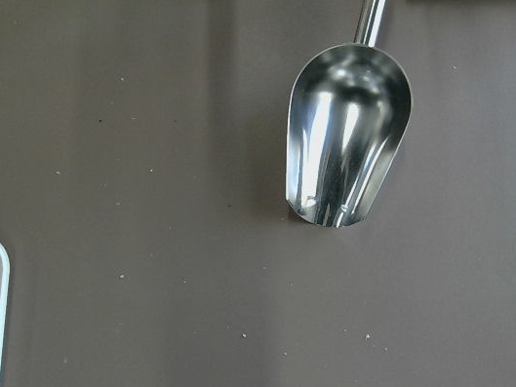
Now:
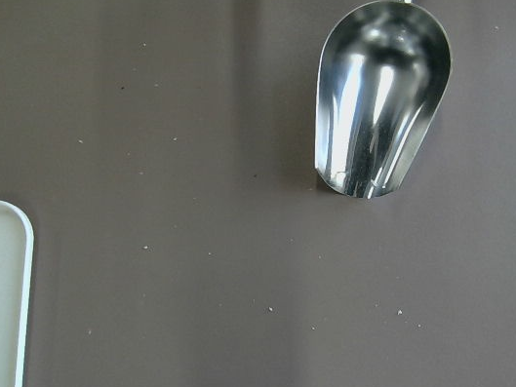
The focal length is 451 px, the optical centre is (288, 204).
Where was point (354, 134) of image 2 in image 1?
[323, 166]
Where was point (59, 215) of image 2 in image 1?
[36, 245]
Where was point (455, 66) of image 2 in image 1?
[415, 105]
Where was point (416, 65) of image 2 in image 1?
[380, 103]
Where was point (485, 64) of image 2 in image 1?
[444, 102]
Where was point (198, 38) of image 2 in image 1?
[174, 74]
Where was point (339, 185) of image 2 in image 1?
[310, 215]
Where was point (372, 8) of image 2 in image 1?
[338, 51]
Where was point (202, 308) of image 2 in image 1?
[177, 335]
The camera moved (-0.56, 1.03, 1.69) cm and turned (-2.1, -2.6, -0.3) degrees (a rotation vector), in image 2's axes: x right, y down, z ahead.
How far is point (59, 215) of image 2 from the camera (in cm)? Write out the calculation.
Same point in image 1: (36, 245)
Lens distortion: small
Without the rotation = (36, 245) rotated by (2.1, 2.6, 0.3) degrees = (63, 226)
Parallax in y = 226 − 215 = 11 px
Pixels from centre = 226 − 204 = 22 px
Depth = (focal length × move down − pixels from centre × move ahead) / parallax = (451 × 1.03 − 22 × 1.69) / 11 = (464.53 − 37.18) / 11 = 427.35 / 11 = 38.9 cm
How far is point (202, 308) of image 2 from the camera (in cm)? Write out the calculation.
Same point in image 1: (177, 335)
Lens distortion: small
Without the rotation = (177, 335) rotated by (2.1, 2.6, 0.3) degrees = (199, 316)
Parallax in y = 316 − 308 = 8 px, too small to triangulate
Estimated depth ≈ 37.0 cm
